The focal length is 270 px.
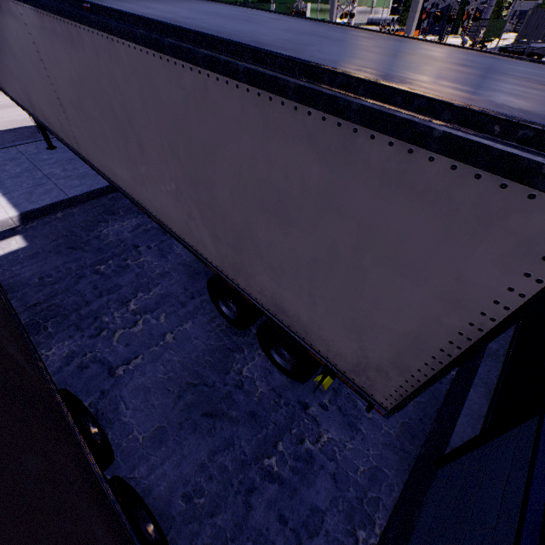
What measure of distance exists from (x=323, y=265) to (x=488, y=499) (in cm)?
183

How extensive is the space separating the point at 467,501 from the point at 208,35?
374 cm

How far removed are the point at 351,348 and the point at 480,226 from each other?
1.73m

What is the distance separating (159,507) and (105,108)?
17.7ft

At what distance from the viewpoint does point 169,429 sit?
3799 millimetres

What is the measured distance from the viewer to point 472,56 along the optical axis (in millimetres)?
2676

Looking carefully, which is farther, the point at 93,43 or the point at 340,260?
the point at 93,43

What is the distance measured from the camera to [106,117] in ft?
13.7

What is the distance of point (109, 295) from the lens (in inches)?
210

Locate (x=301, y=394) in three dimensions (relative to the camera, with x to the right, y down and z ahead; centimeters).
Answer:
(46, 190, 424)

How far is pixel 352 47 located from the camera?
244 cm

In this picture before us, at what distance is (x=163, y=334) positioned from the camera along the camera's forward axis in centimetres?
482

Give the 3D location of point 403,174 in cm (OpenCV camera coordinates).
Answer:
(78, -58, 162)

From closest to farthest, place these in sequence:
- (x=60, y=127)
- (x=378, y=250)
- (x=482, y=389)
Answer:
1. (x=378, y=250)
2. (x=482, y=389)
3. (x=60, y=127)

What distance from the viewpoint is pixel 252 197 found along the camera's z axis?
8.84ft

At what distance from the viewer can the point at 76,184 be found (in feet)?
23.6

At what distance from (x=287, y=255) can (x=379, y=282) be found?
0.97 metres

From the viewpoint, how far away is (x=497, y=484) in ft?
5.17

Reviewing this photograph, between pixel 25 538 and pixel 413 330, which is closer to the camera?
pixel 25 538

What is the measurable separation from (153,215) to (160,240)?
1.79 meters

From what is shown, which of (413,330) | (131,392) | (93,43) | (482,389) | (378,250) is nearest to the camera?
(378,250)

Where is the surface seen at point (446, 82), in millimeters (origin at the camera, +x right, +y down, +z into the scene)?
(1104, -1207, 1728)

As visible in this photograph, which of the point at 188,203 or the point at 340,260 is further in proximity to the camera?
the point at 188,203
